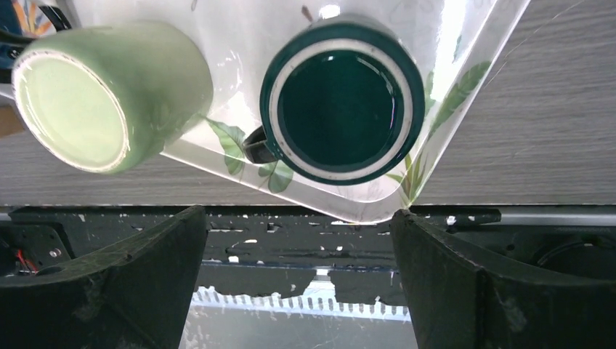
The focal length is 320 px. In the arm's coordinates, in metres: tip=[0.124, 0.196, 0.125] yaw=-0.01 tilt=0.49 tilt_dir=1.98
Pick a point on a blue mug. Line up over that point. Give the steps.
Blue mug: pixel (16, 40)
Going straight down, the gripper lands at: (330, 142)
Error right in the picture ~ -0.197 m
Error up in the picture ~ 0.076 m
Picture right, in the arm's axes = (cos(yaw), sin(yaw)) = (cos(-0.01), sin(-0.01)) = (1.000, -0.010)
Picture up, in the arm's axes = (-sin(yaw), cos(yaw)) = (0.010, 1.000)
Move = error right * picture right + error up * picture up = -0.197 * (1.000, -0.010) + 0.076 * (0.010, 1.000) = (-0.196, 0.078) m
Target = tip + move = (0.124, 0.196) + (-0.196, 0.078) = (-0.072, 0.274) m
Length of the move = sqrt((-0.196)**2 + 0.078**2) = 0.211 m
Already lined up (within 0.02 m)? 0.211 >= 0.02, so no
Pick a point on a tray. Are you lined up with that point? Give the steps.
Tray: pixel (452, 32)
Going straight down, the gripper lands at: (330, 142)
Error right in the picture ~ 0.077 m
Error up in the picture ~ 0.080 m
Picture right, in the arm's axes = (cos(yaw), sin(yaw)) = (cos(-0.01), sin(-0.01)) = (1.000, -0.010)
Picture up, in the arm's axes = (-sin(yaw), cos(yaw)) = (0.010, 1.000)
Move = error right * picture right + error up * picture up = 0.077 * (1.000, -0.010) + 0.080 * (0.010, 1.000) = (0.078, 0.079) m
Target = tip + move = (0.124, 0.196) + (0.078, 0.079) = (0.202, 0.275) m
Length of the move = sqrt(0.078**2 + 0.079**2) = 0.111 m
Lined up (within 0.02 m)? 0.111 >= 0.02, so no
